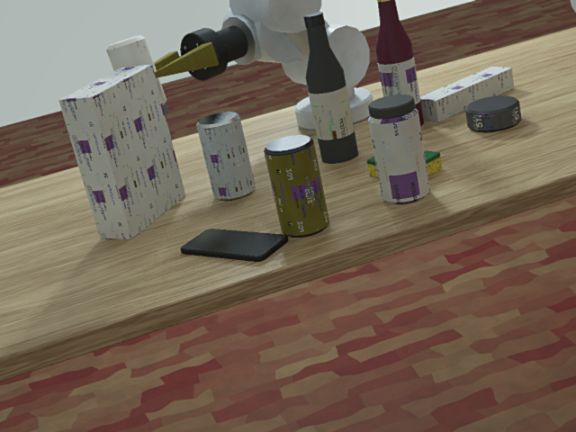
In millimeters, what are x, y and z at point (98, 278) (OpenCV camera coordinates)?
(-250, 83, 1243)

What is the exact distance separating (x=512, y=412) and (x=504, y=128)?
2.653 feet

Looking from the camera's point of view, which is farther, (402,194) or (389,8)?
(389,8)

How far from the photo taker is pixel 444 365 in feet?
7.387

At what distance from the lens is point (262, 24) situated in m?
1.566

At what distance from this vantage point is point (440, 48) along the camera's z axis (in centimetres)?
524.5

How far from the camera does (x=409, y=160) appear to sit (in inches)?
48.85

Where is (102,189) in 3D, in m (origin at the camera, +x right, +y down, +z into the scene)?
(-0.264, -0.038, 1.336)

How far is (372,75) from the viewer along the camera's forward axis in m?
4.990

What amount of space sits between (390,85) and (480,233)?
1447 mm

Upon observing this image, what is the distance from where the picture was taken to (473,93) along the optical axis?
5.274 ft

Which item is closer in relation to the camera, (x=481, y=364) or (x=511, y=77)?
(x=511, y=77)

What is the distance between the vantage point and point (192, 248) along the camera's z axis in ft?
4.106

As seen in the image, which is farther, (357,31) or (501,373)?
(501,373)

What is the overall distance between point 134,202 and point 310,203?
0.950 ft

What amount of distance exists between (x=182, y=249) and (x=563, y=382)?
117.2 cm

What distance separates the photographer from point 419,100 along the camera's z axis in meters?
1.564
